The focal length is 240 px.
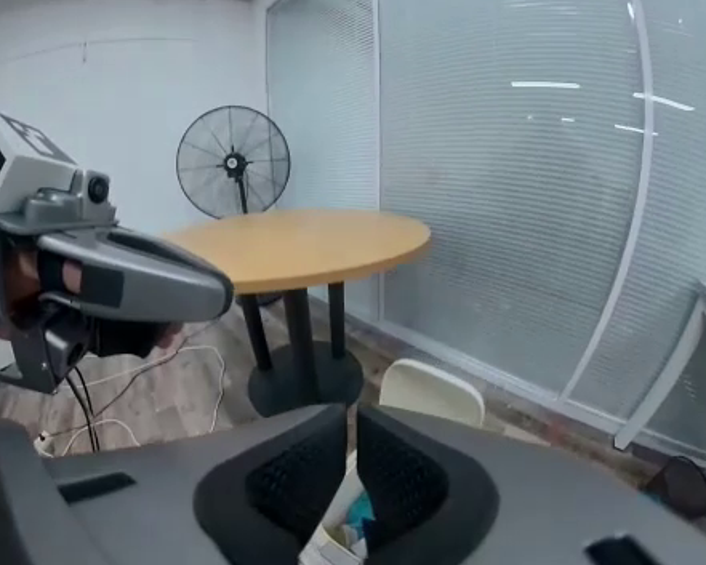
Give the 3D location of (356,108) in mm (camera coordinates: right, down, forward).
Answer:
(19, -914, 1119)

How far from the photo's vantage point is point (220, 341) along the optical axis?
1349 mm

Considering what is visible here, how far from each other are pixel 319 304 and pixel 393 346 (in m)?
0.640

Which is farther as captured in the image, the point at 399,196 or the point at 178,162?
the point at 178,162

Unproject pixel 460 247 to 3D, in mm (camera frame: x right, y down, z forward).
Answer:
(470, -156, 1013)

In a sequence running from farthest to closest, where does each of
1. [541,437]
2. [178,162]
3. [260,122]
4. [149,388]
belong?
[260,122] → [178,162] → [149,388] → [541,437]

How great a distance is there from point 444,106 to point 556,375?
4.069ft

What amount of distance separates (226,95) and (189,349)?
187.4 centimetres

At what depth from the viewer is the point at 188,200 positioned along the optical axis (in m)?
1.567

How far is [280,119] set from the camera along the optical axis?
1525mm

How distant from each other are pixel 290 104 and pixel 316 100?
10.70 inches

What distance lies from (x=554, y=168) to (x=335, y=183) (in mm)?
1096

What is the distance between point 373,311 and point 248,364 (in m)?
0.781

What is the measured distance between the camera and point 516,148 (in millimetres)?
736

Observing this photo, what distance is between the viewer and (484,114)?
2.512 ft

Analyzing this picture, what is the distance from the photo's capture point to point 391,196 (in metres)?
1.167

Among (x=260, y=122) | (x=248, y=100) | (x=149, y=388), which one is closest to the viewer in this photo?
(x=149, y=388)

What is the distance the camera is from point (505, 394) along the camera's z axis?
96.4 cm

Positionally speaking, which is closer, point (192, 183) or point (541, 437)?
point (541, 437)

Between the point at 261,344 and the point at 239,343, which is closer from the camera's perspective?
the point at 261,344

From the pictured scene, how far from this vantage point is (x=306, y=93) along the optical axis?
51.20 inches

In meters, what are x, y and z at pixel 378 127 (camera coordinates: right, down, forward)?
(0.128, -0.766, 1.081)

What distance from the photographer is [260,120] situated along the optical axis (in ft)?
4.683
